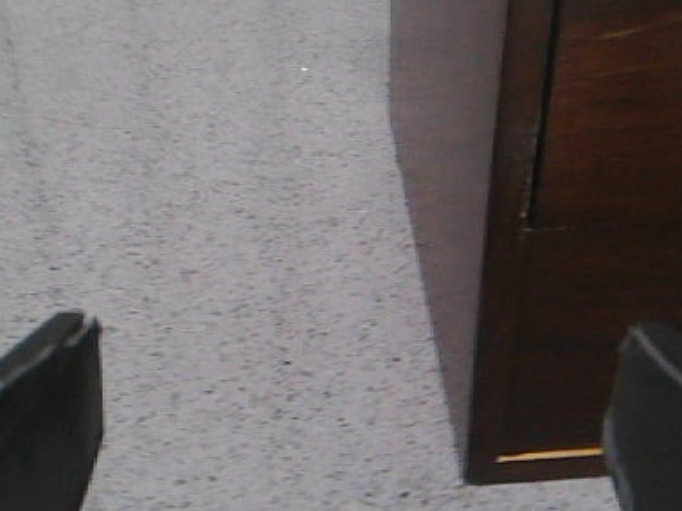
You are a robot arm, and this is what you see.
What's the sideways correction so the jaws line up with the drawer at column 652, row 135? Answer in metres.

0.081 m to the right or so.

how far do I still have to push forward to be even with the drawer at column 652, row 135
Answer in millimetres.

Estimated 129 mm.

